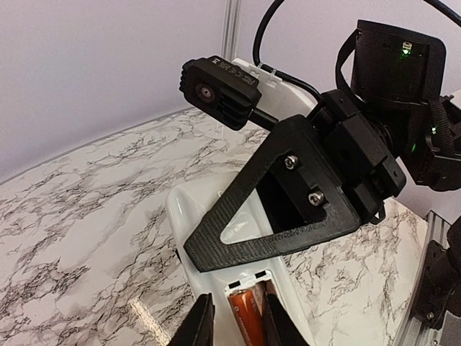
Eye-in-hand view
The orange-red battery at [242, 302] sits 0.8 cm from the gripper's fingertips.
